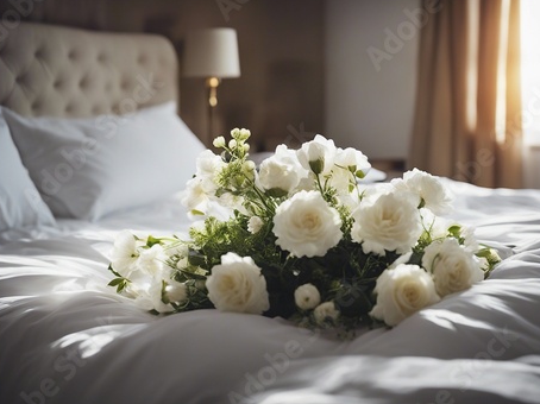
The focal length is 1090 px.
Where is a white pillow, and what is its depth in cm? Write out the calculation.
Location: (105, 159)
Edges: (24, 162), (202, 150)
Size in the image = √((202 - 24)² + (162 - 150)²) = 178 px
True size ≈ 52.0 cm
Distance = focal length × true size / size in the image = 1090 × 52.0 / 178 = 318.4 cm
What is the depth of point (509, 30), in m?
4.341
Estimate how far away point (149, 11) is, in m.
3.985
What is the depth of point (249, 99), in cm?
460.1
